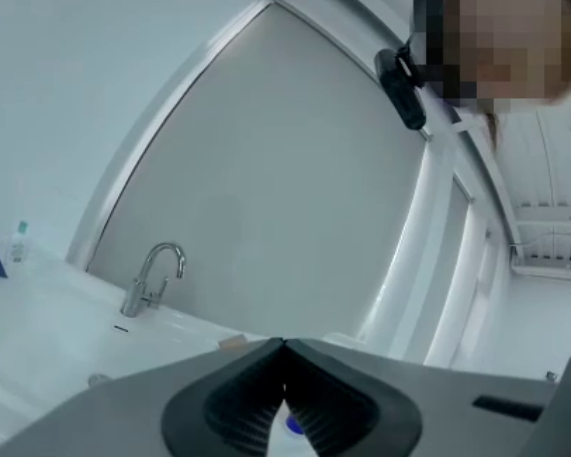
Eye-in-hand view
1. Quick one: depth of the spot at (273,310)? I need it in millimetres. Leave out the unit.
959
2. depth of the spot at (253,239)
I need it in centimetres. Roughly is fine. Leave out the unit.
92
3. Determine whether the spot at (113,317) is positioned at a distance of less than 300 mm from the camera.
Nope.
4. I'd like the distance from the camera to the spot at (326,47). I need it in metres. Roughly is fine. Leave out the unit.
1.13
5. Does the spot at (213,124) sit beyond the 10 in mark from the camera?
Yep.
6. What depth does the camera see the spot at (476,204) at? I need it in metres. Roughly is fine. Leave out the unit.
1.86
